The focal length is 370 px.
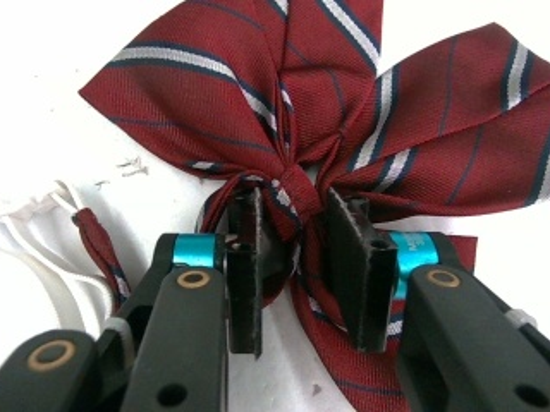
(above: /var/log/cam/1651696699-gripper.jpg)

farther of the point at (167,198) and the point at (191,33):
the point at (167,198)
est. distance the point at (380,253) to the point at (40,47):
114 millimetres
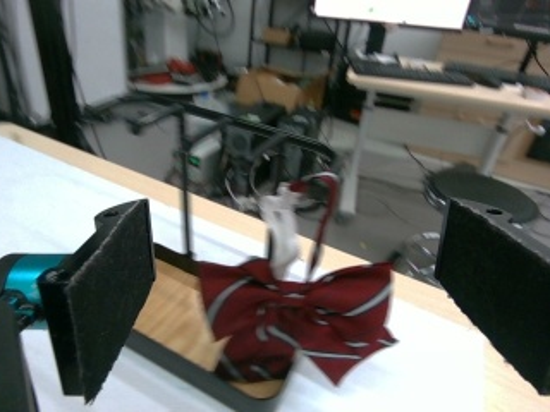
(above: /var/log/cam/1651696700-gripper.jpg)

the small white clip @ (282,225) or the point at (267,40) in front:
the small white clip @ (282,225)
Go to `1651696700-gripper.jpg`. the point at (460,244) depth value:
95 millimetres
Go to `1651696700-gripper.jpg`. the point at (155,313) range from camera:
339 millimetres
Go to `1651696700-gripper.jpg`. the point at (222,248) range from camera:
442 millimetres
